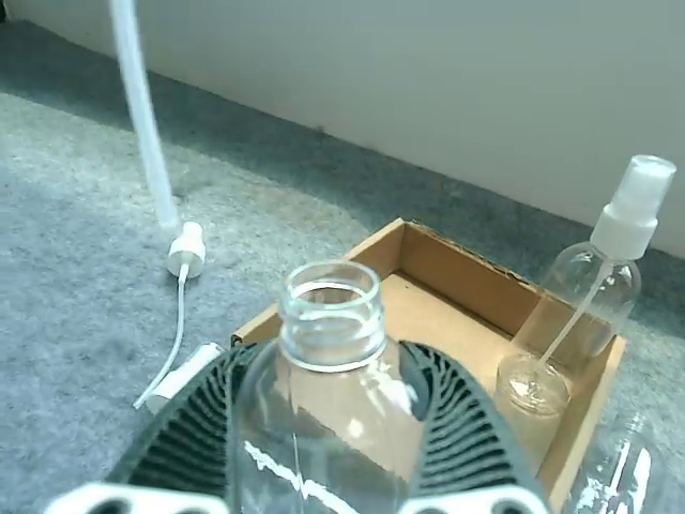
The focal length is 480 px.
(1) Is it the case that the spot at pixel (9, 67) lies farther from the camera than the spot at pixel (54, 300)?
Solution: Yes
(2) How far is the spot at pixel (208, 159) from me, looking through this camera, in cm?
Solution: It's about 43.1 centimetres away.
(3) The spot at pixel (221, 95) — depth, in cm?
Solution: It's roughly 53.8 centimetres from the lens.
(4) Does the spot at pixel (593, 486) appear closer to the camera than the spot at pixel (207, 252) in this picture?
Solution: Yes
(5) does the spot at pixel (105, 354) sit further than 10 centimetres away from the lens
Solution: Yes
